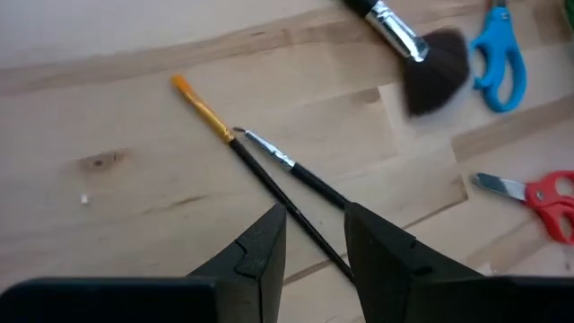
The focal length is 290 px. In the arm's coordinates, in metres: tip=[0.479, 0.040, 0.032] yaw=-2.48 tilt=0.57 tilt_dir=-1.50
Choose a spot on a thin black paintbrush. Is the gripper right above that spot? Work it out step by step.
Thin black paintbrush: pixel (293, 167)
Spot straight below the gripper: (281, 210)
Error right in the image ≈ 0.006 m
Error up in the image ≈ 0.022 m
Image right, in the arm's axes = (cos(yaw), sin(yaw)) = (cos(-2.48), sin(-2.48)) = (-0.789, -0.614)
Image up, in the arm's axes = (-sin(yaw), cos(yaw)) = (0.614, -0.789)
Move = error right · image right + error up · image up = 0.006 · (-0.789, -0.614) + 0.022 · (0.614, -0.789) = (0.009, -0.021) m
Goal = tip + move = (0.479, 0.040) + (0.009, -0.021) = (0.488, 0.019) m
Distance to move = √(0.009² + (-0.021)²) = 0.023 m
Lined up (within 0.02 m)? 0.023 ≥ 0.02, so no
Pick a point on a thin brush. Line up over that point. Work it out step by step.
Thin brush: pixel (178, 80)
Spot straight below the gripper: (281, 210)
Error right in the image ≈ -0.053 m
Error up in the image ≈ 0.063 m
Image right, in the arm's axes = (cos(yaw), sin(yaw)) = (cos(-2.48), sin(-2.48)) = (-0.789, -0.614)
Image up, in the arm's axes = (-sin(yaw), cos(yaw)) = (0.614, -0.789)
Move = error right · image right + error up · image up = -0.053 · (-0.789, -0.614) + 0.063 · (0.614, -0.789) = (0.080, -0.017) m
Goal = tip + move = (0.479, 0.040) + (0.080, -0.017) = (0.559, 0.023) m
Distance to move = √(0.080² + (-0.017)²) = 0.082 m
Lined up already (within 0.02 m)? 0.082 ≥ 0.02, so no
